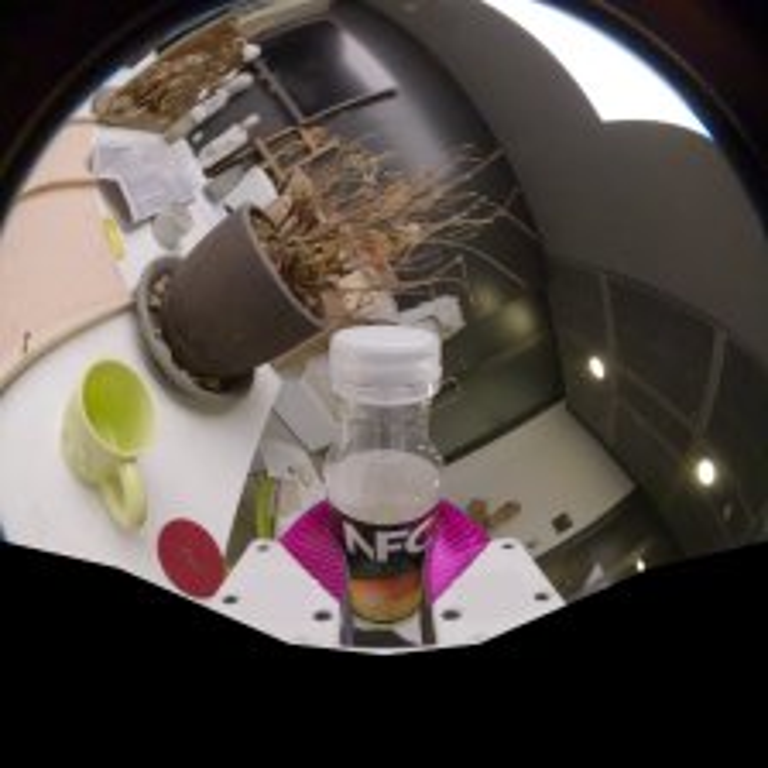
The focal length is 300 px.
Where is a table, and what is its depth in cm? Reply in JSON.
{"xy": [221, 461], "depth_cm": 35.7}
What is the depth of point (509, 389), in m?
3.44
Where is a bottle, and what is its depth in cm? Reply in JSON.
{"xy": [385, 464], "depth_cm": 9.2}
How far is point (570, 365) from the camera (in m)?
3.11
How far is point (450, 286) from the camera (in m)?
2.53
